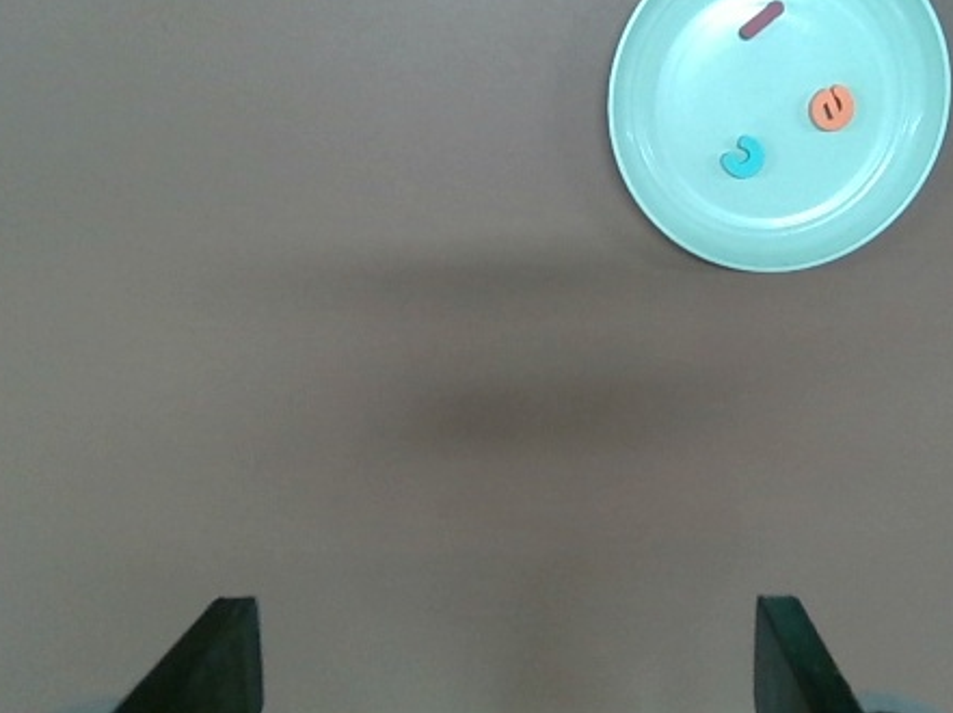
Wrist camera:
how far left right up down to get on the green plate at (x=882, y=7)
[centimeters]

Right by 19.2 cm, then up by 20.0 cm

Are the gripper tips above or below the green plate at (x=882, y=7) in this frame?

Below

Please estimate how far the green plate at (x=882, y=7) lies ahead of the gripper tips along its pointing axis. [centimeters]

33.1 cm

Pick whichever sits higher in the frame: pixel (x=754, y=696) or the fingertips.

The fingertips

